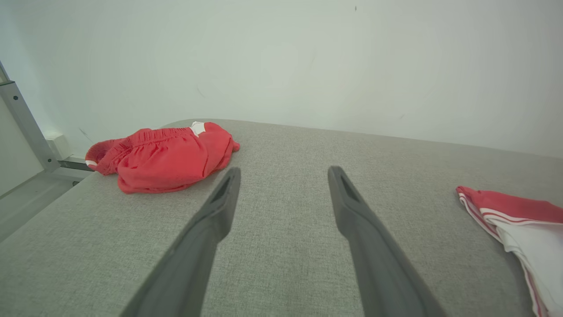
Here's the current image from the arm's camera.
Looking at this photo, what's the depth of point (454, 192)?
28 cm
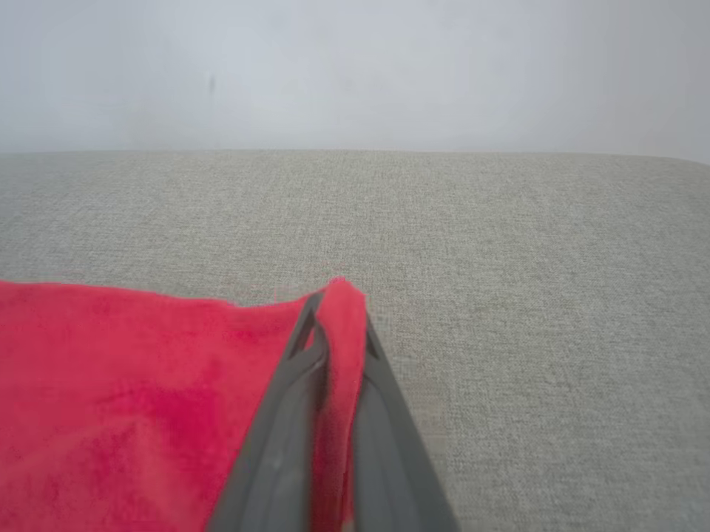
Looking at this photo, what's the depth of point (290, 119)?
41 cm
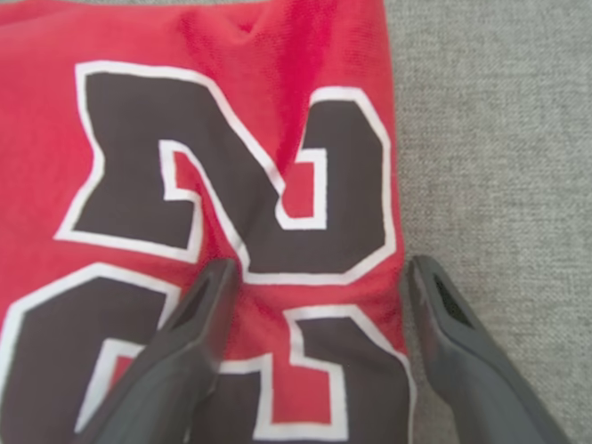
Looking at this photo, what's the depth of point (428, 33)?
12 cm
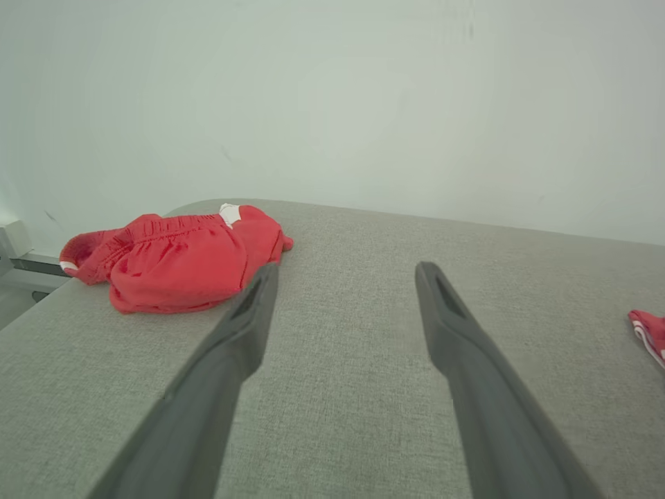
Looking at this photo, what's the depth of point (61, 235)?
81 cm
